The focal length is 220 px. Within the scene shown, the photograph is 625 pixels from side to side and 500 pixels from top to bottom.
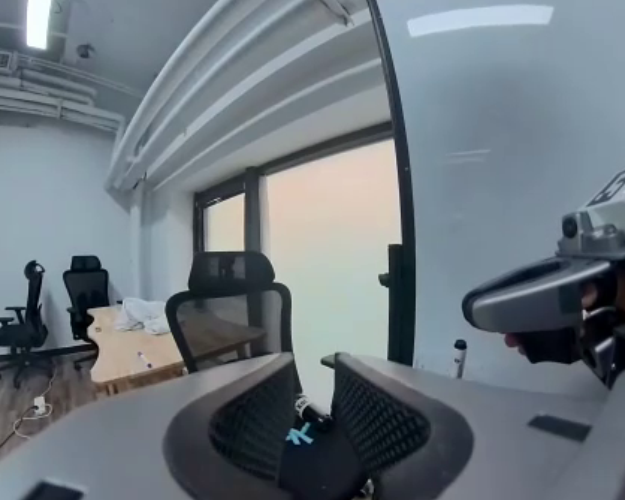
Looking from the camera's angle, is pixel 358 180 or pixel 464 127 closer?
pixel 464 127

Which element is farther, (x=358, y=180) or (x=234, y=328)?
(x=358, y=180)

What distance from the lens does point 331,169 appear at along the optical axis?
49.36 inches

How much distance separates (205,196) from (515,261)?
2127mm

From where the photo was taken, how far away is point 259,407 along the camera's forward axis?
81 millimetres

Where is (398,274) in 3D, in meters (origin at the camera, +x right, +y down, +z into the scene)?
(0.128, 0.037, 0.324)

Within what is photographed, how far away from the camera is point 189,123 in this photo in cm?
118.3

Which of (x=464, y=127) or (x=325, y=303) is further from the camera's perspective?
(x=325, y=303)

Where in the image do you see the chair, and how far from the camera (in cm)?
(231,300), 83.0 cm

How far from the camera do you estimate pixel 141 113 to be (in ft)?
3.222

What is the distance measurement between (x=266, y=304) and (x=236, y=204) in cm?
104.3

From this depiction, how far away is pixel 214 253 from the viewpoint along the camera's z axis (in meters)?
0.818

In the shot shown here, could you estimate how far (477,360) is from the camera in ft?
0.872

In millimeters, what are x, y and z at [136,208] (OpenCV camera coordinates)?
(-1823, -422, 1963)

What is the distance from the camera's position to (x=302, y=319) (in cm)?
135.7

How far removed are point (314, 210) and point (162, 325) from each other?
1.041m

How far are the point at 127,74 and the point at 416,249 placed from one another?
2.969 metres

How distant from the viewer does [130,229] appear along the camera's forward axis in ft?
6.527
